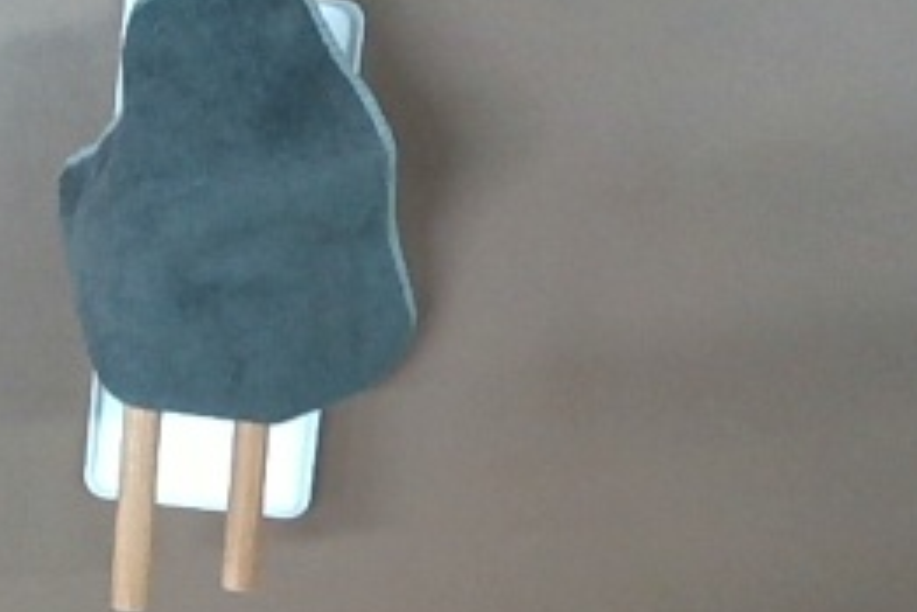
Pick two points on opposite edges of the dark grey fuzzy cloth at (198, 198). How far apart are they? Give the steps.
True size ≈ 12.4 cm
Endpoints: (65, 223), (392, 162)
Apparent size = sqrt((392 - 65)^2 + (223 - 162)^2) = 333 px
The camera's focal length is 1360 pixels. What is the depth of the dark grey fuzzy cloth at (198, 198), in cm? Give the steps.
Depth = focal length * true size / apparent size = 1360 * 12.4 / 333 = 50.6 cm
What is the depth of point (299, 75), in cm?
47.5
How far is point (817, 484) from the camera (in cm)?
64.4
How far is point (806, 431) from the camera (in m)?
0.64
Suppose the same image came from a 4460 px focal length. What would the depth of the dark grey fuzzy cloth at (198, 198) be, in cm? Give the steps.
Depth = focal length * true size / apparent size = 4460 * 12.4 / 333 = 166.1 cm
